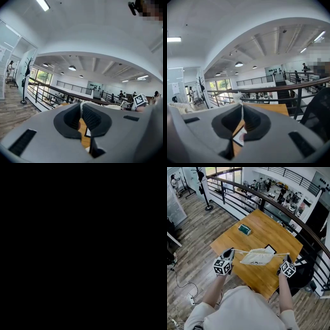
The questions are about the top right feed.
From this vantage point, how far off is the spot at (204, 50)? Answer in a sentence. The camera is 183 centimeters from the spot at (204, 50).
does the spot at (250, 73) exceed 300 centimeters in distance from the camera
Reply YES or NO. YES
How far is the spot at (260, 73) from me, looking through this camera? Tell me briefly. Roughly 695 centimeters.
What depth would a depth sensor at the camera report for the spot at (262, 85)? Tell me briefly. Close to 676 centimeters.
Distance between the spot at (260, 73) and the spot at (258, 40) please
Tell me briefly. 450 centimeters
